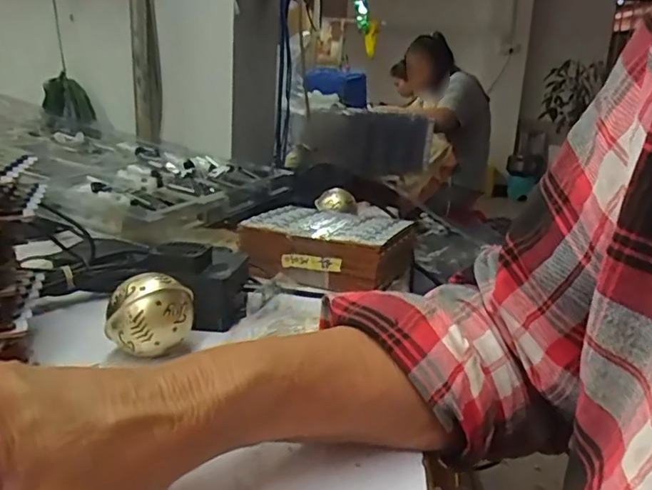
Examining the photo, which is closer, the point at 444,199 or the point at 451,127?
the point at 451,127

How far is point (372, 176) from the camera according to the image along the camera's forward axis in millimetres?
1370

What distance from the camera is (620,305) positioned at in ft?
0.753

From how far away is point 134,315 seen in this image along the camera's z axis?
35.9cm

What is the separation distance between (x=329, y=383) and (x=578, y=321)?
130 millimetres

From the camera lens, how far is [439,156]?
2.472 meters

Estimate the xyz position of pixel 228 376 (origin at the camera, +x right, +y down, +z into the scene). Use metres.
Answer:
(-0.040, 0.054, 0.233)

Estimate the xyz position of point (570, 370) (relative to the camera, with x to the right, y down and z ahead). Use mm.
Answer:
(129, 66, 299)

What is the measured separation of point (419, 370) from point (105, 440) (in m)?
0.149

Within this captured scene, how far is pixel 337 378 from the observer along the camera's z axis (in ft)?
0.860

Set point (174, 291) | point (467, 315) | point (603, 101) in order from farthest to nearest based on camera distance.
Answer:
point (174, 291) → point (467, 315) → point (603, 101)

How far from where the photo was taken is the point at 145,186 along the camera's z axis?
2.156ft

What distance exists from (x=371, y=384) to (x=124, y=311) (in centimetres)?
17.6

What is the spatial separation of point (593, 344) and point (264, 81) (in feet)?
3.351

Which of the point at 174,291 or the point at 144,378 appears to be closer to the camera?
the point at 144,378

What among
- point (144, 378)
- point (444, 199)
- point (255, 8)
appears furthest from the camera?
point (444, 199)

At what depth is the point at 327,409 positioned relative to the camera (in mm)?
257

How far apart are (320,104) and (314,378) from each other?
3.973 feet

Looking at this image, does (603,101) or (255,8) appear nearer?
(603,101)

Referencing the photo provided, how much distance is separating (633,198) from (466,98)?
2.339m

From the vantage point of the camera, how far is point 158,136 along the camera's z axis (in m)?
1.105

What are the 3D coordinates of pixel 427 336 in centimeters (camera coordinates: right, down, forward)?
(5.2, 4.7, 28.7)

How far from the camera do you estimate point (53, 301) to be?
18.53 inches
